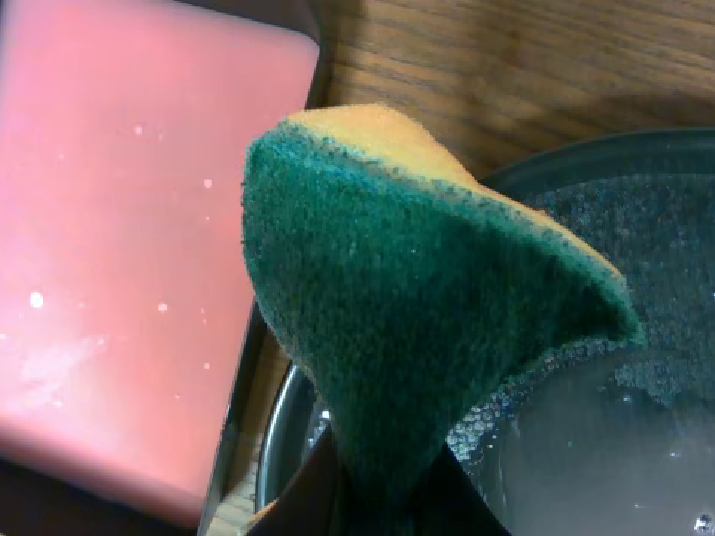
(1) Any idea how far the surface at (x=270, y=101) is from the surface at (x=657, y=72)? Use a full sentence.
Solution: The surface at (x=657, y=72) lies at a distance from the surface at (x=270, y=101) of about 17.0 cm.
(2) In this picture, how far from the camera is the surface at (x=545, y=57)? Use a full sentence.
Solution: In camera coordinates, the surface at (x=545, y=57) has a depth of 20.4 cm.
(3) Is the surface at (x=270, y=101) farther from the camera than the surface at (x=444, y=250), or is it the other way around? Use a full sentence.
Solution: Between the surface at (x=270, y=101) and the surface at (x=444, y=250), the one lying at greater depth is the surface at (x=270, y=101).
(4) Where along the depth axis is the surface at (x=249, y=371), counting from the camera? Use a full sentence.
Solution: The distance between the lens and the surface at (x=249, y=371) is 23.6 cm.
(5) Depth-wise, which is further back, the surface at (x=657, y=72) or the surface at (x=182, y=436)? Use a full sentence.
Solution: Out of the surface at (x=657, y=72) and the surface at (x=182, y=436), the one further from the camera is the surface at (x=182, y=436).
